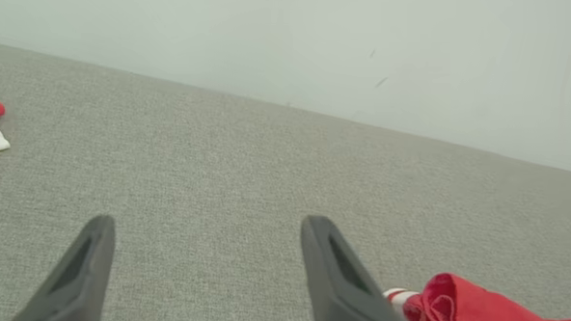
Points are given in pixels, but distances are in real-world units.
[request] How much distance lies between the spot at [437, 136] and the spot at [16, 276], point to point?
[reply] 26.2 inches
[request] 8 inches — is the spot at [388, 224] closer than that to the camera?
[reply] No
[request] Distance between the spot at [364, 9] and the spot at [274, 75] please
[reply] 5.4 inches
